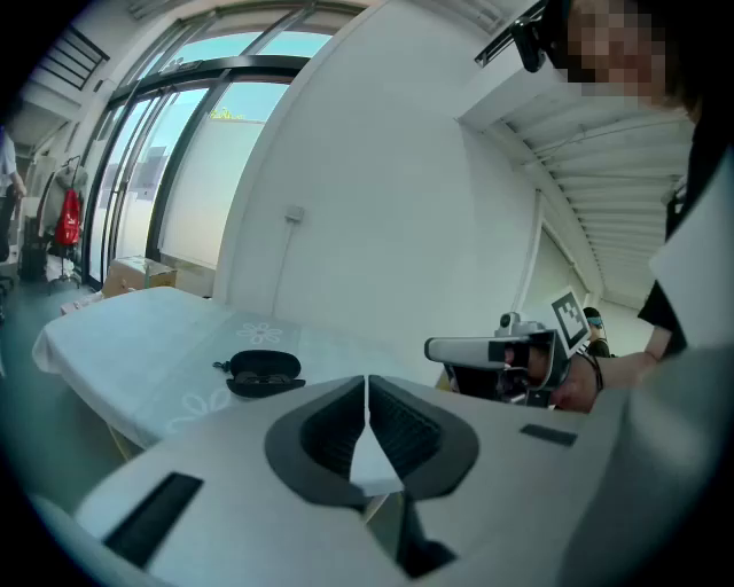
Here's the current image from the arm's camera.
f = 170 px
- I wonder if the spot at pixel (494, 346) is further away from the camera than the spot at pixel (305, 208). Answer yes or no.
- No.
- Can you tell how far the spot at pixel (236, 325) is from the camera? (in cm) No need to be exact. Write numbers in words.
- Fifty-three centimetres.
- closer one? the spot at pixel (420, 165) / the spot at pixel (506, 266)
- The spot at pixel (420, 165).
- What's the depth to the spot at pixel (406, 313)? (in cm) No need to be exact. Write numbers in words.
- One hundred nine centimetres.
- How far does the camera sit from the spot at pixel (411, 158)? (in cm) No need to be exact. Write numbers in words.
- Ninety-one centimetres.
